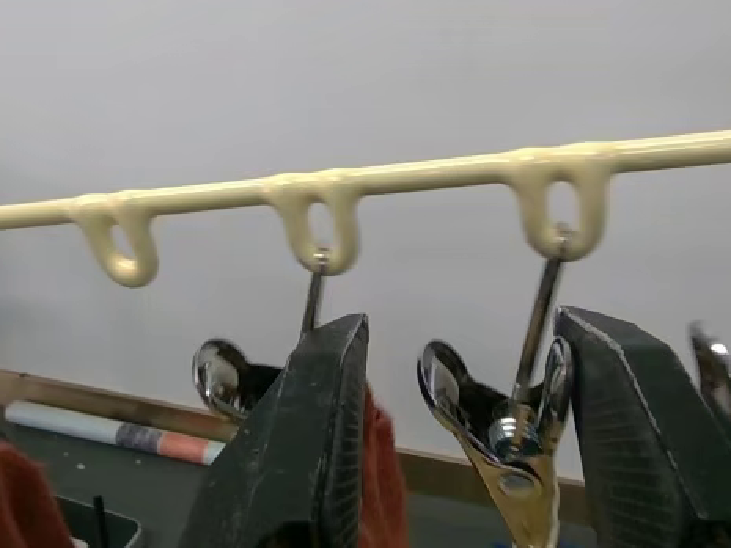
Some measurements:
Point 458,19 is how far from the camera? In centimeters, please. about 73.4 centimeters
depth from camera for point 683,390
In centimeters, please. about 7.0 centimeters
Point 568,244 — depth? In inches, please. about 4.5 inches
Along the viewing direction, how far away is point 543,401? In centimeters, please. about 10.7 centimeters
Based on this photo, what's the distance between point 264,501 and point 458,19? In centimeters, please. about 76.1 centimeters
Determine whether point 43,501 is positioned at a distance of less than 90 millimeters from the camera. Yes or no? no
